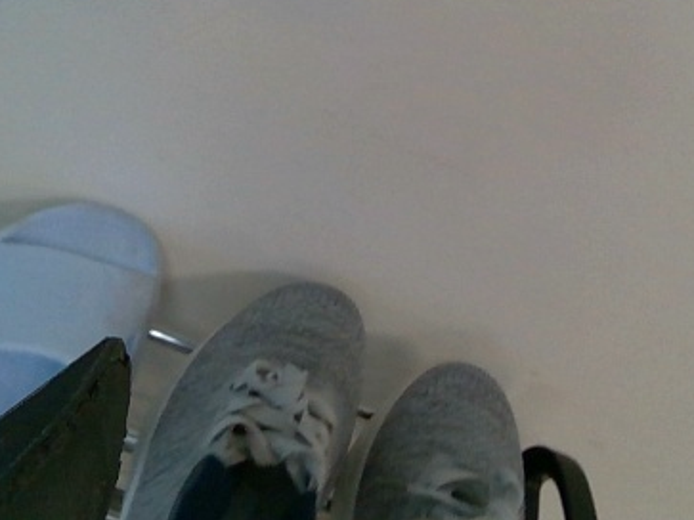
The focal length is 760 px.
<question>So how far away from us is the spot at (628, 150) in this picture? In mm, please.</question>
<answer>about 341mm</answer>
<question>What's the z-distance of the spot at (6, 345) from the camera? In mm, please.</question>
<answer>about 339mm</answer>
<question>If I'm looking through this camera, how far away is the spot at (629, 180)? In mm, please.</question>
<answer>about 355mm</answer>
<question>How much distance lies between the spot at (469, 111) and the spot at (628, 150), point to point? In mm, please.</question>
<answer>about 76mm</answer>
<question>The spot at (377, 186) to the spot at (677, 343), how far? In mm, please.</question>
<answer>about 204mm</answer>
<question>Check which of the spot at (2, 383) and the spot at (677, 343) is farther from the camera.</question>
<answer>the spot at (677, 343)</answer>
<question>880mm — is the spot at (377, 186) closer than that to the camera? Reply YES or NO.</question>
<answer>YES</answer>
